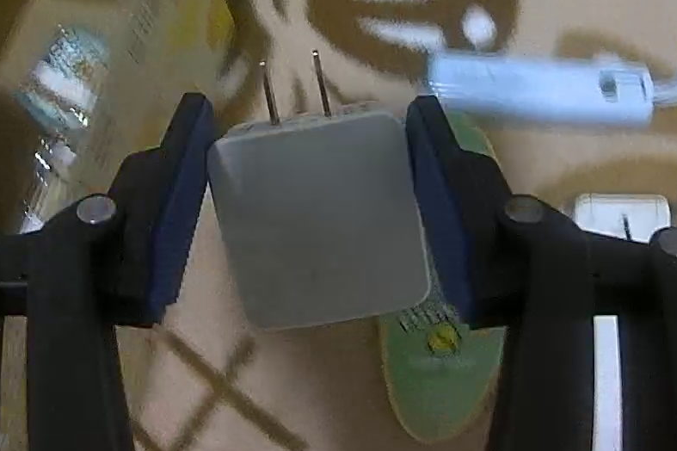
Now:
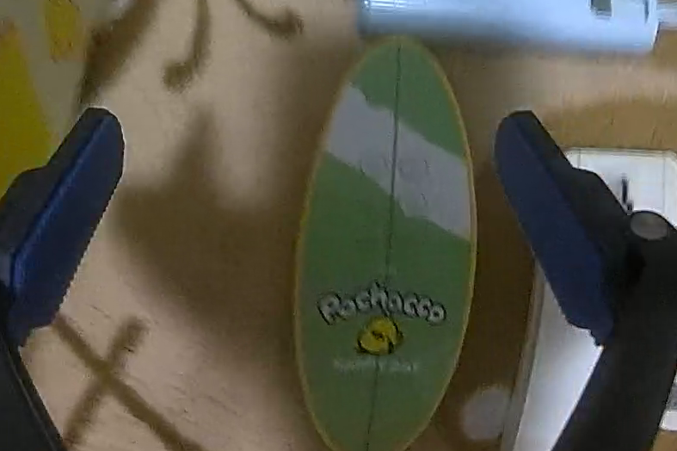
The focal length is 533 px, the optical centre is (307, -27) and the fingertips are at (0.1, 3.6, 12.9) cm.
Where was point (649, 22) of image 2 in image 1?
[646, 101]
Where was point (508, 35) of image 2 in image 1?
[539, 114]
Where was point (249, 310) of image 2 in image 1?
[343, 323]
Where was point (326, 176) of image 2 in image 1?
[402, 219]
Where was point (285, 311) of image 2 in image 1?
[372, 322]
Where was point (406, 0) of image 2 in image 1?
[462, 88]
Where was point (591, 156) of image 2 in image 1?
[600, 202]
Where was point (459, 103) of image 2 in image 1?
[501, 165]
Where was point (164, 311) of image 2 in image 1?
[273, 329]
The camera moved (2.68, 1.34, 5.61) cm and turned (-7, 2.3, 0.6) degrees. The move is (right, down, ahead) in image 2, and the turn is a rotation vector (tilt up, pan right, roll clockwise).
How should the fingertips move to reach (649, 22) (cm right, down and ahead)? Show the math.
Match in image 1: (646, 101)
Lens distortion: too large to triangulate
Estimated depth ~ 15.7 cm
Right of the camera ~ 11.9 cm
Down from the camera ~ 1.7 cm
From the fingertips = (right, down, depth) - fingertips = (11.9, 1.7, 15.7) - (0.1, 3.6, 12.9) = (11.8, -1.9, 2.8) cm
Between the fingers? no
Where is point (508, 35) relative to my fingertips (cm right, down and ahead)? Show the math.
Match in image 1: (539, 114)
Lens distortion: too large to triangulate
Estimated depth ~ 16.8 cm
Right of the camera ~ 6.7 cm
Down from the camera ~ 2.1 cm
From the fingertips = (right, down, depth) - fingertips = (6.7, 2.1, 16.8) - (0.1, 3.6, 12.9) = (6.6, -1.5, 3.9) cm
Between the fingers? no
